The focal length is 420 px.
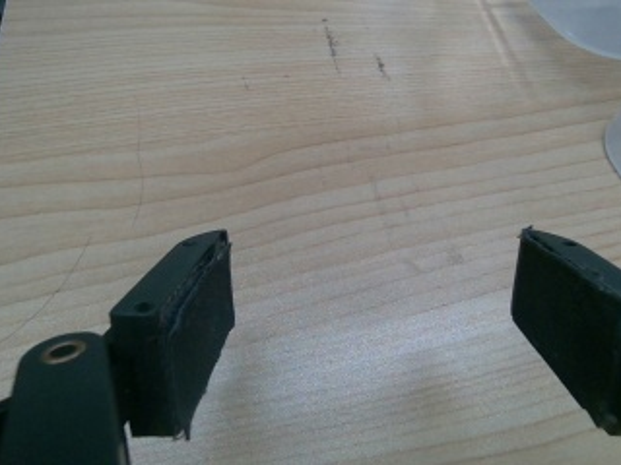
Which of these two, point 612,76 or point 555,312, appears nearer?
point 555,312

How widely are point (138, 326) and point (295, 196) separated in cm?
10.3

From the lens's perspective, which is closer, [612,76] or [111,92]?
[111,92]

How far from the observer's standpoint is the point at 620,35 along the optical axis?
22.3cm

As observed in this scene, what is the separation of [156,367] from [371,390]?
0.259ft

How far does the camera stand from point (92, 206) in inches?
6.17

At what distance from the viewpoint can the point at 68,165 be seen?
165 millimetres

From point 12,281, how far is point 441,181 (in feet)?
0.52

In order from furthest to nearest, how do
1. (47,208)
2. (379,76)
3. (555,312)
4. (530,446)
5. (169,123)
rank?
(379,76)
(169,123)
(47,208)
(530,446)
(555,312)

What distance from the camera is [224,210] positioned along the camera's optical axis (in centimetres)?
15.8

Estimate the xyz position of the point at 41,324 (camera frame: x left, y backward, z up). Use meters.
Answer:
(0.083, -0.134, -0.029)

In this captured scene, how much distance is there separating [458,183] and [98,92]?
0.520ft

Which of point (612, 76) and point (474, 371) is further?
point (612, 76)

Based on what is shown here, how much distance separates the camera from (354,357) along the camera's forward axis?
5.23 inches

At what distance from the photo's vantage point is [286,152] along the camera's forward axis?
0.17m

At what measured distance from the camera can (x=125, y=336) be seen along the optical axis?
6.6 cm

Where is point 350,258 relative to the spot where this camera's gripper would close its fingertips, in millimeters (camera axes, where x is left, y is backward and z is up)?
(1, -37, -2)

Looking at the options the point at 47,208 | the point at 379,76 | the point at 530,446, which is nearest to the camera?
the point at 530,446

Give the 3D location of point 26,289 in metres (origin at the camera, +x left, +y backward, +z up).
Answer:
(0.092, -0.140, -0.019)

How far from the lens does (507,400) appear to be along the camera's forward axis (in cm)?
12.7

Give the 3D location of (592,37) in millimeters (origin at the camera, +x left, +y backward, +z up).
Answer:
(-154, -221, 106)

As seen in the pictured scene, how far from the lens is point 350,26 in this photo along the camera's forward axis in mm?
218

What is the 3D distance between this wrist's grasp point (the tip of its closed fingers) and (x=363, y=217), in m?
0.05

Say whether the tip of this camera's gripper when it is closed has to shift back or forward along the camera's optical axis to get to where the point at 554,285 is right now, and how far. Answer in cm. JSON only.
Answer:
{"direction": "back", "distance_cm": 3.0}

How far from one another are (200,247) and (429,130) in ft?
0.42

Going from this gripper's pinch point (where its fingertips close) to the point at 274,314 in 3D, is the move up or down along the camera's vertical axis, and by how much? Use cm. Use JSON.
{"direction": "down", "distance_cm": 2.0}

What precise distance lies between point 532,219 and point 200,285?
13.5 cm
